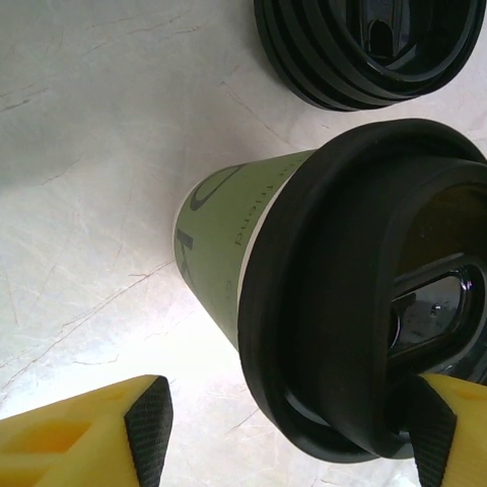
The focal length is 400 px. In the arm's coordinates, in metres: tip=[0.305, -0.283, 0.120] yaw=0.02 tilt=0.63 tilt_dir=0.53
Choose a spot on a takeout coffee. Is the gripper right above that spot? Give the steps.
Takeout coffee: pixel (220, 249)
Going straight down, the gripper lands at: (287, 395)
Offset right in the image ≈ -0.004 m
Offset up in the image ≈ 0.031 m
Image right, in the arm's axes = (cos(yaw), sin(yaw)) = (cos(0.02), sin(0.02)) = (1.000, 0.020)
Image up, in the arm's axes = (-sin(yaw), cos(yaw)) = (-0.020, 1.000)
Move = offset right × image right + offset up × image up = -0.004 × (1.000, 0.020) + 0.031 × (-0.020, 1.000) = (-0.005, 0.031) m
Target = tip + move = (0.305, -0.283) + (-0.005, 0.031) = (0.300, -0.252) m
Distance to move = √((-0.005)² + 0.031²) = 0.031 m
Lined up (within 0.02 m)? 0.031 ≥ 0.02, so no
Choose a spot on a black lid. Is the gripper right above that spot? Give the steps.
Black lid: pixel (341, 305)
Going straight down, the gripper lands at: (287, 395)
Offset right in the image ≈ 0.000 m
Offset up in the image ≈ 0.026 m
Image right, in the arm's axes = (cos(yaw), sin(yaw)) = (cos(0.02), sin(0.02)) = (1.000, 0.020)
Image up, in the arm's axes = (-sin(yaw), cos(yaw)) = (-0.020, 1.000)
Move = offset right × image right + offset up × image up = 0.000 × (1.000, 0.020) + 0.026 × (-0.020, 1.000) = (-0.001, 0.026) m
Target = tip + move = (0.305, -0.283) + (-0.001, 0.026) = (0.304, -0.257) m
Distance to move = √((-0.001)² + 0.026²) = 0.026 m
Lined up (within 0.02 m)? 0.026 ≥ 0.02, so no
